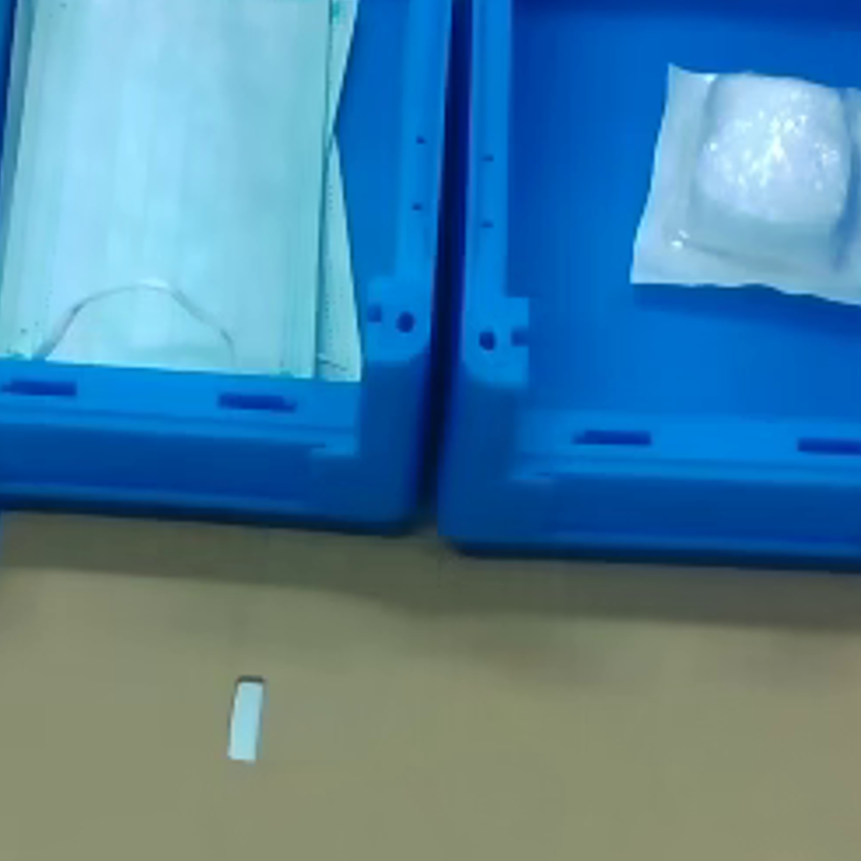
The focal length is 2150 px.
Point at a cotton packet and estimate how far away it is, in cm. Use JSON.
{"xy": [764, 173], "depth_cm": 65.3}
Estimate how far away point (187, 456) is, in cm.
59.9
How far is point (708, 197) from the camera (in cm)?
65.9
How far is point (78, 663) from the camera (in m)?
0.610
